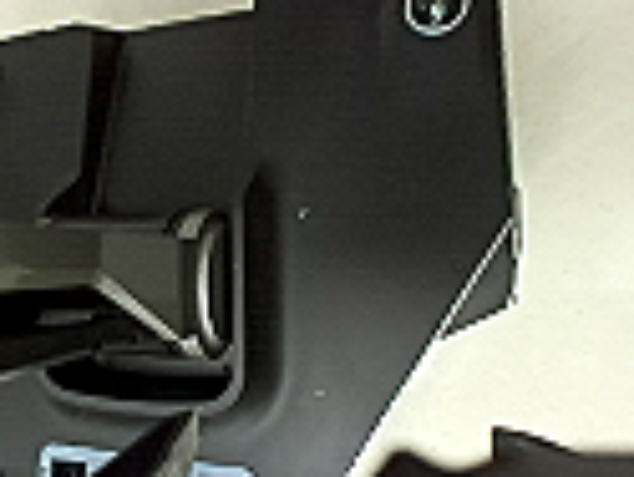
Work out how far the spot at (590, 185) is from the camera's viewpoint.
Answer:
The depth is 636mm.
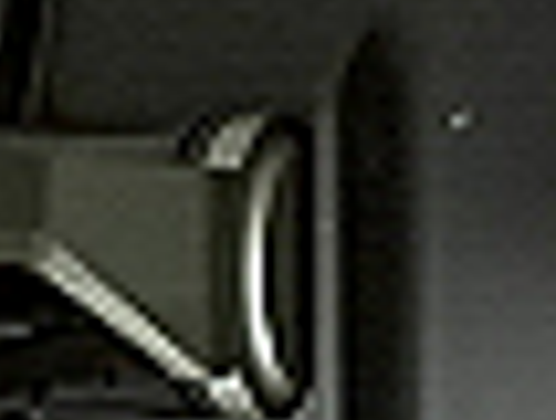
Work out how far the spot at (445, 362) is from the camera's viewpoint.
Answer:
The depth is 385mm.
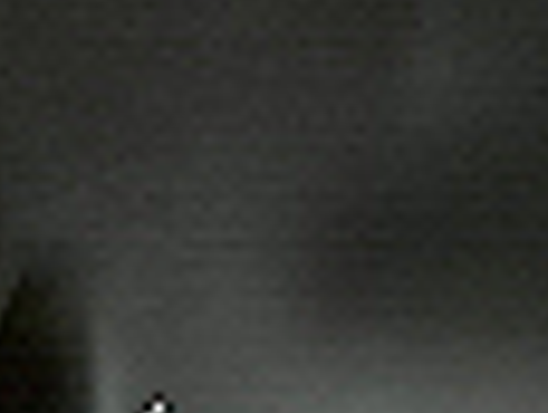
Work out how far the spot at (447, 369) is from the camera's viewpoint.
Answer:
The depth is 246mm.
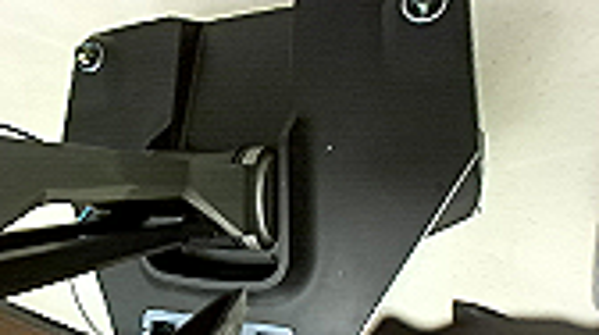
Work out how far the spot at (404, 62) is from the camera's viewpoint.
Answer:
The depth is 399mm.
